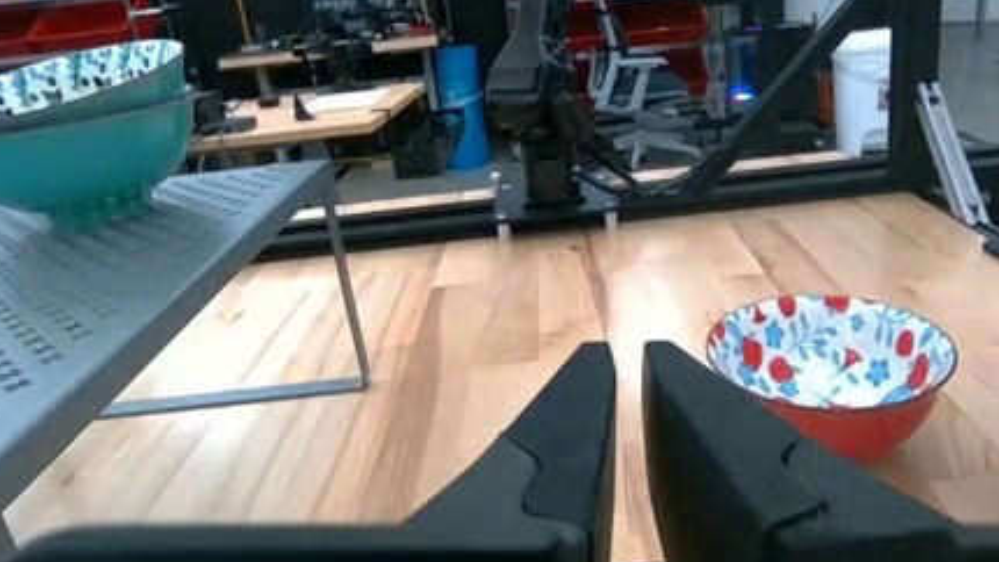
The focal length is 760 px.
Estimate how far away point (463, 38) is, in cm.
474.3
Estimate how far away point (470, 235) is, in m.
0.775
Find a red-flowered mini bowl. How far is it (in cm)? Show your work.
Location: (844, 361)
Endpoints: (746, 305), (927, 414)
Span in the image = sqrt((927 - 746)**2 + (414 - 305)**2) = 211 px
Real span ~ 11.3 cm
Distance = focal length * real span / span in the image = 760 * 11.3 / 211 = 40.7 cm
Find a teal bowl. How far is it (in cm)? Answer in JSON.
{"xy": [80, 170], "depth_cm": 34.0}
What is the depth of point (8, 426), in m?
0.189
